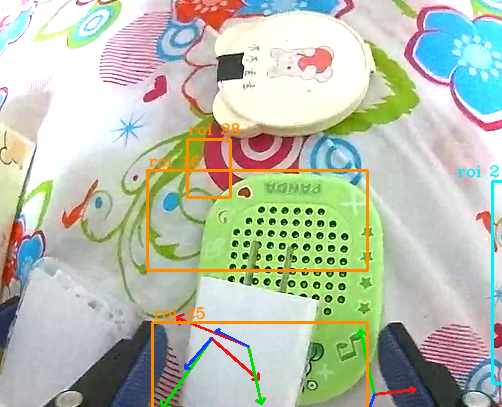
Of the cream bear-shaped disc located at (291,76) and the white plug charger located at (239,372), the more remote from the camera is the cream bear-shaped disc.
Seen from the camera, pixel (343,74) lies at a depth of 6 inches.
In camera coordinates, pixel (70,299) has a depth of 5 inches.
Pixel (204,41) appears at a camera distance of 8 inches.
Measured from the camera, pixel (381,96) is 6 inches away.
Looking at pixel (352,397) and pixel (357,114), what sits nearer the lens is pixel (352,397).
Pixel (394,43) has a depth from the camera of 6 inches.
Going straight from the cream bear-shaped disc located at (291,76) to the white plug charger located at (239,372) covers 5 inches.
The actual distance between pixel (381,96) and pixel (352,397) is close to 5 inches.
